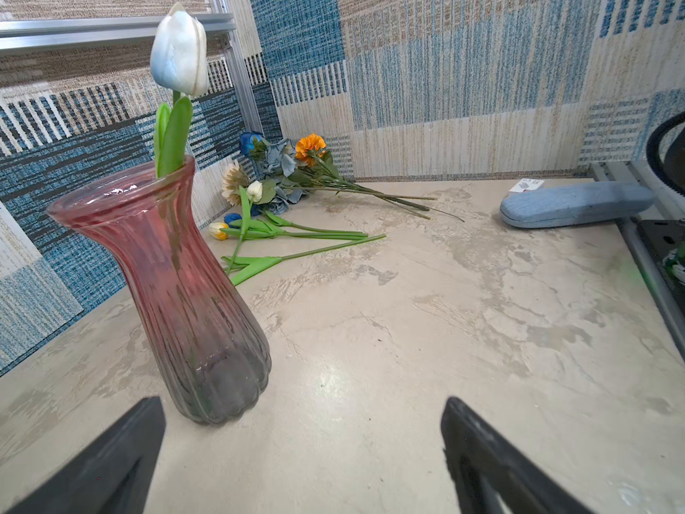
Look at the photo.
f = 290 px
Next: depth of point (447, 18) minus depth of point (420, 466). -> about 0.302 metres
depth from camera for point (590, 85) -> about 0.520 metres
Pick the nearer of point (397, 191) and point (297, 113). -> point (397, 191)
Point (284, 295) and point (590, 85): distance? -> about 0.579 metres
